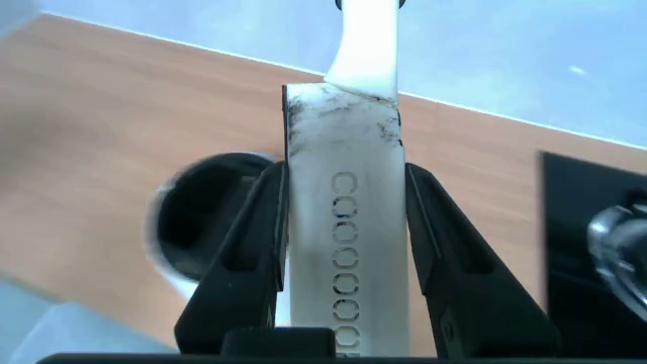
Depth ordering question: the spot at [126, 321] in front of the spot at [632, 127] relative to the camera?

Yes.

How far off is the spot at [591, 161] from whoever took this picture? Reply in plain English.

23.7 inches, roughly.

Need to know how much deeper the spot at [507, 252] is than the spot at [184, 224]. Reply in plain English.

About 7.1 inches.

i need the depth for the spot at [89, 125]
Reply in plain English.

Its depth is about 27.7 inches.

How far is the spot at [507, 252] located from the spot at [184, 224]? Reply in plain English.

About 18.2 inches, straight-line.

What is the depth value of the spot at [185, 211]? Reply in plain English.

12.9 inches from the camera.

